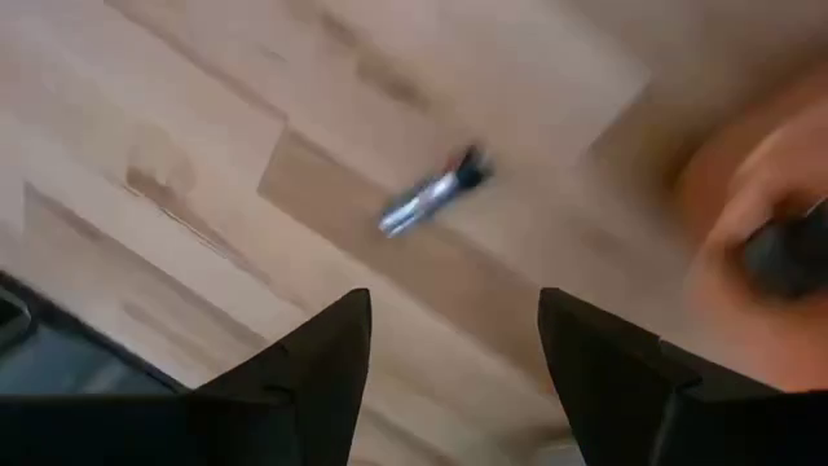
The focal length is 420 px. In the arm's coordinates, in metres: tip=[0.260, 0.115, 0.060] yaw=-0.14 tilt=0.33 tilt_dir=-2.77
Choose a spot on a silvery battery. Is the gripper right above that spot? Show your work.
Silvery battery: pixel (431, 201)
Going straight down, the gripper lands at: (500, 197)
Gap right in the image ≈ -0.028 m
Gap up in the image ≈ -0.005 m
Image right, in the arm's axes = (cos(yaw), sin(yaw)) = (cos(-0.14), sin(-0.14)) = (0.990, -0.140)
Image up, in the arm's axes = (-sin(yaw), cos(yaw)) = (0.140, 0.990)
Move = gap right · image right + gap up · image up = -0.028 · (0.990, -0.140) + (-0.005) · (0.140, 0.990) = (-0.028, -0.001) m
Goal = tip + move = (0.260, 0.115) + (-0.028, -0.001) = (0.232, 0.114) m
Distance to move = √((-0.028)² + (-0.001)²) = 0.028 m
Lined up (within 0.02 m)? 0.028 ≥ 0.02, so no
